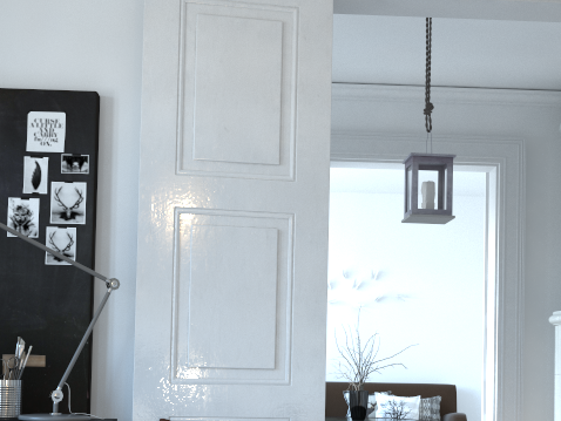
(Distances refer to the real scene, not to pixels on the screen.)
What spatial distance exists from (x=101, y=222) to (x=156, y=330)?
18.8 inches

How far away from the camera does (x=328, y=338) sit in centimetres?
1067

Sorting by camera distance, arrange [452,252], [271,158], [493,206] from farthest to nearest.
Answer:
[452,252]
[493,206]
[271,158]

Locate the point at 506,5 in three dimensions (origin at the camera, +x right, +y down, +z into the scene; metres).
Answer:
(0.84, -0.76, 3.96)

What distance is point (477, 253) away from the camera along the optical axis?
1083 cm

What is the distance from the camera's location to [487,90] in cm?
688

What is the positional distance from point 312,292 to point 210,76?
83cm

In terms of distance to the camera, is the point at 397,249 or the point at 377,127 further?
the point at 397,249

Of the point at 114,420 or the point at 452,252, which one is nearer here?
the point at 114,420

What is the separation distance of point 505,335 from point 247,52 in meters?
3.62

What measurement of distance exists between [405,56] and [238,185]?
289 cm

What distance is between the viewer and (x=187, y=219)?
3.62 metres

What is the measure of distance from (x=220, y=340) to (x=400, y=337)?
7.31m

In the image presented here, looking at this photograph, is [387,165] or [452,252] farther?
[452,252]

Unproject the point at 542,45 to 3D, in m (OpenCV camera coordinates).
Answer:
(1.49, -0.93, 5.99)

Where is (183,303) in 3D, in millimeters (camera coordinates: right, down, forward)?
(-332, 319, 3574)

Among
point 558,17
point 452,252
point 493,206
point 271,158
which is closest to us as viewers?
point 271,158

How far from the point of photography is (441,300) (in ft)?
35.3

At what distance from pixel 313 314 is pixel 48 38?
138 cm

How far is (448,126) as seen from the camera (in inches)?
274

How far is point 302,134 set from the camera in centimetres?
373

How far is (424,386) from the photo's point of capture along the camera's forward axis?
10390 millimetres

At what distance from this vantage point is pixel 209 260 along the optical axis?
3.60 metres
